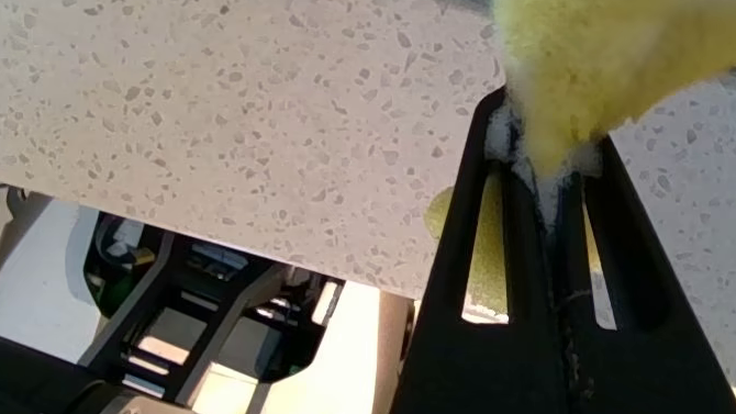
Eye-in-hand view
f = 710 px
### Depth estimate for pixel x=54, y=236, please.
44.7 inches

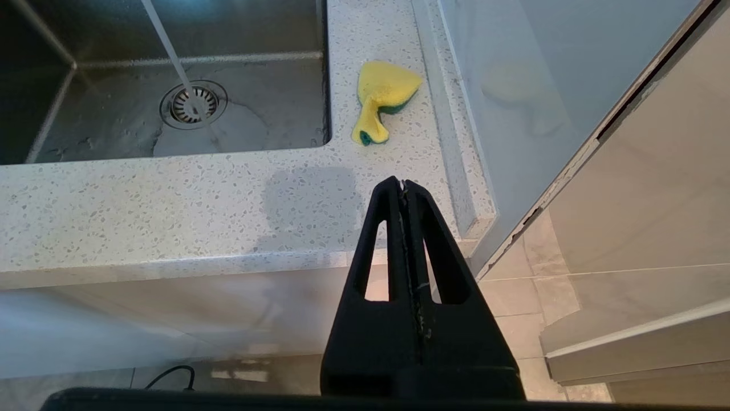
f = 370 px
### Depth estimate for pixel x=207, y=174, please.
12.7 inches

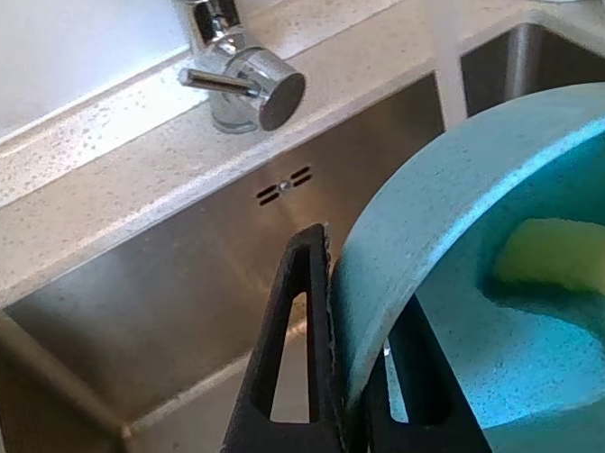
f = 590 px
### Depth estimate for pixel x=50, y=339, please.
16.7 inches

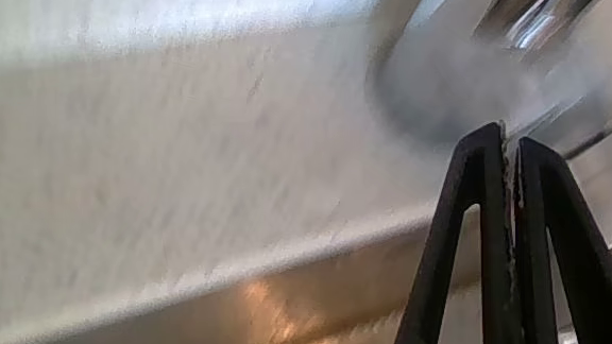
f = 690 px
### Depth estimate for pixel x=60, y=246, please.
8.9 inches

